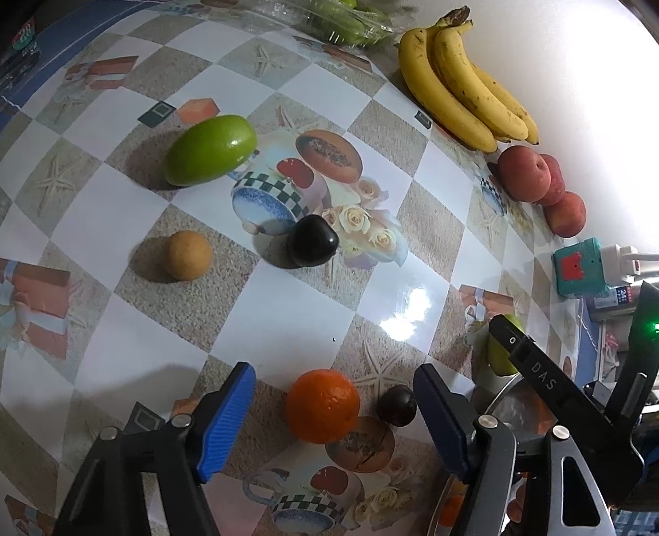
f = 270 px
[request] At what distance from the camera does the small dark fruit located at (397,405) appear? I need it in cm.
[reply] 14.8 centimetres.
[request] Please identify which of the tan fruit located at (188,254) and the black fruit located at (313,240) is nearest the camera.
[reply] The tan fruit.
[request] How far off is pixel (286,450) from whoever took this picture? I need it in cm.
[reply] 13.2 centimetres.
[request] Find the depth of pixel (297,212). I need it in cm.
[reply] 17.1 centimetres.
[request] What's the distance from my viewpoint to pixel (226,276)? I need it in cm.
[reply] 14.6 centimetres.
